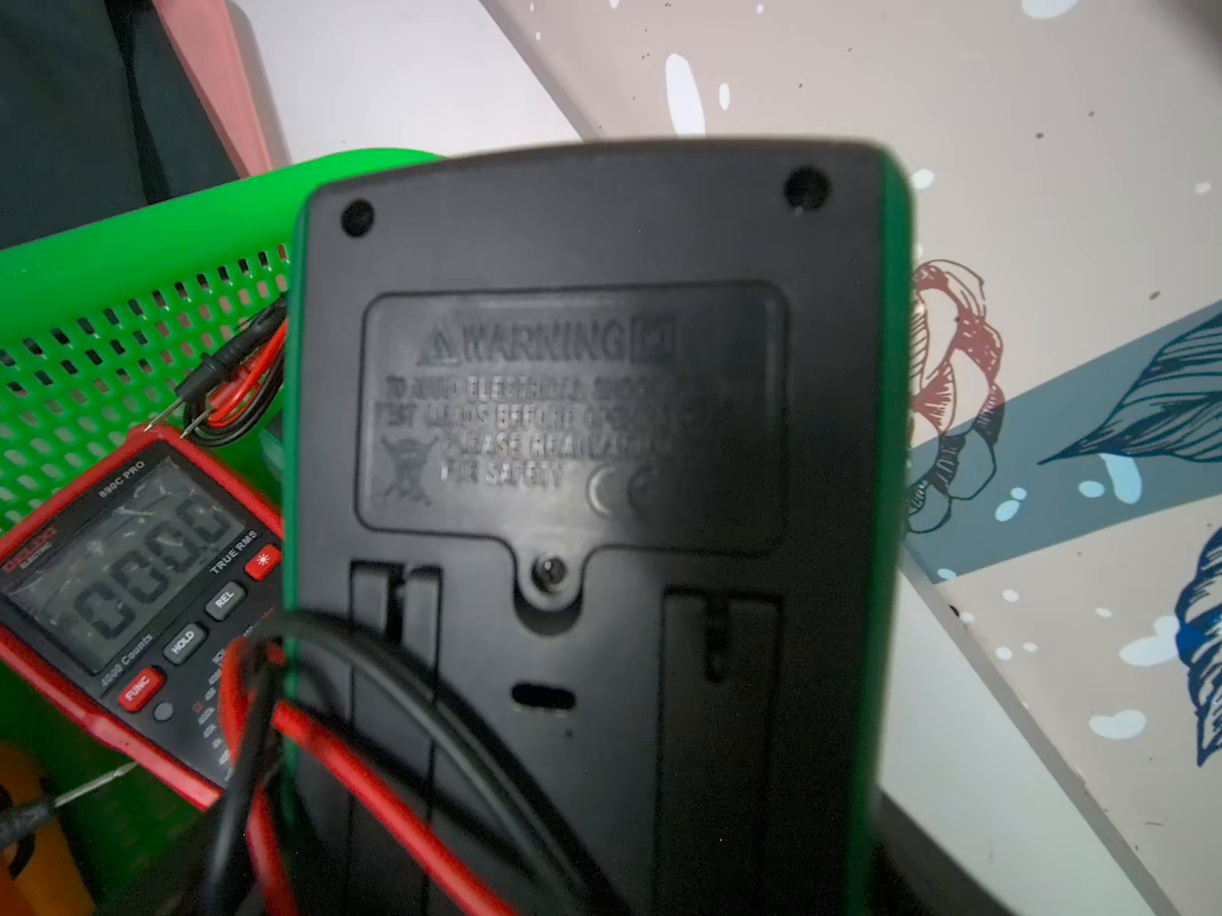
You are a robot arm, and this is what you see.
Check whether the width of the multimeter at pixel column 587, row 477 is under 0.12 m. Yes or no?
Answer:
yes
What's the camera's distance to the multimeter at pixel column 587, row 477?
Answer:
around 6.4 cm
